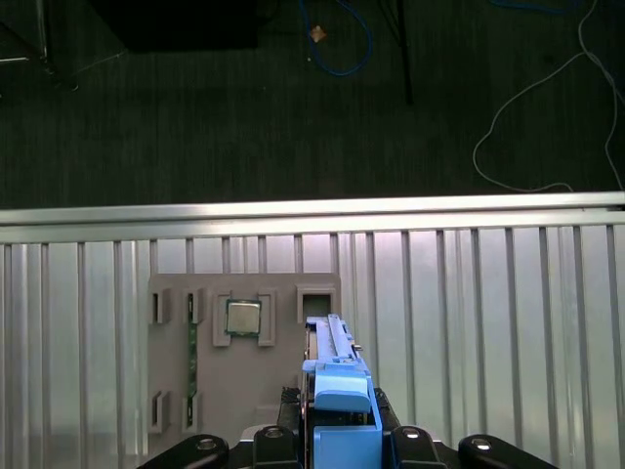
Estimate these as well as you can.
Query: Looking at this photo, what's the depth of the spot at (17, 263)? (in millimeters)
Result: About 416 mm.
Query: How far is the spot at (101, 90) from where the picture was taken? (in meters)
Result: About 1.24 m.
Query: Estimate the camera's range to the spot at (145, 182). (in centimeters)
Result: About 124 cm.
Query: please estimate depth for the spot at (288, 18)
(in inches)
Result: About 50 in.
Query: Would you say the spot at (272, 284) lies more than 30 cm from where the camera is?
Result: Yes.
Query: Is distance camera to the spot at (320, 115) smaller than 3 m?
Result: Yes.
